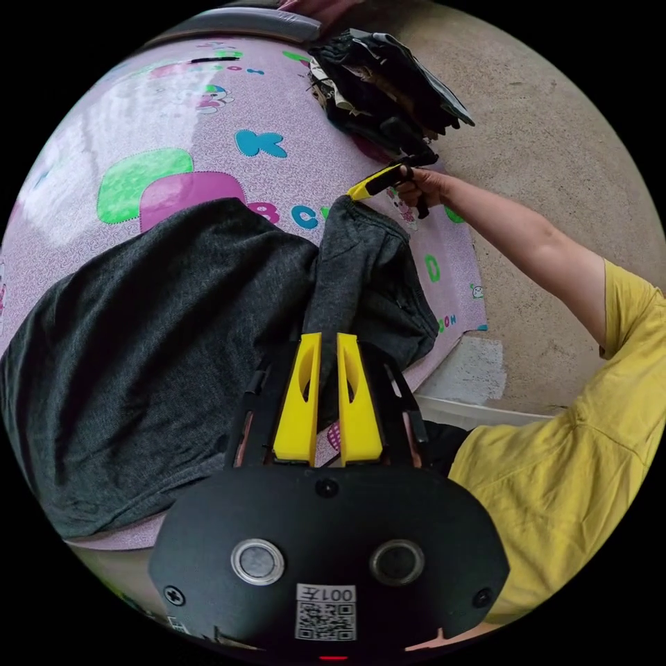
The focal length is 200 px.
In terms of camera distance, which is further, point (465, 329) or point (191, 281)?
point (465, 329)

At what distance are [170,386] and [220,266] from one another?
0.413ft

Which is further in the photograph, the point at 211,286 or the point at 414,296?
the point at 414,296

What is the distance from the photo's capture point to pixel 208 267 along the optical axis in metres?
0.153

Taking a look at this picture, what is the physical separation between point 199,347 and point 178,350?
0.021 metres

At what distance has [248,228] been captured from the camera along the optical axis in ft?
0.575

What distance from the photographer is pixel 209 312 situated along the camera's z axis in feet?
0.533

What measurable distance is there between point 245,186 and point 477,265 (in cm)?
73.0

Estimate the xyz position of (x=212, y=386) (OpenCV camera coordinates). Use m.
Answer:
(-0.126, 0.047, 0.173)

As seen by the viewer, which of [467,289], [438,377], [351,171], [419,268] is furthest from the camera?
[438,377]

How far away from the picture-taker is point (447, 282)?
585 millimetres

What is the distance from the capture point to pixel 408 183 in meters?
0.278

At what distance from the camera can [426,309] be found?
0.377 metres

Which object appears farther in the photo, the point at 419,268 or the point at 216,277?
the point at 419,268

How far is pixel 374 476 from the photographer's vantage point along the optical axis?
49mm

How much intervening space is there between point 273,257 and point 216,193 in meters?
0.128

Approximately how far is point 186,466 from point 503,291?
0.898 metres

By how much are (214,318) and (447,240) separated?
2.457 feet

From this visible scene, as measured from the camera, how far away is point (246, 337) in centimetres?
18.2

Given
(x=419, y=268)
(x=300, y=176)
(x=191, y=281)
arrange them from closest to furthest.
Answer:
(x=191, y=281) → (x=300, y=176) → (x=419, y=268)

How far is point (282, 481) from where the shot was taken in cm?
4.7

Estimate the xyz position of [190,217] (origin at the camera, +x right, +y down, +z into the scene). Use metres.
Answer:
(-0.137, -0.115, 0.131)

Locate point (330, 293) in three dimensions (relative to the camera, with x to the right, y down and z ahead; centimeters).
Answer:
(-0.6, -4.9, 20.6)
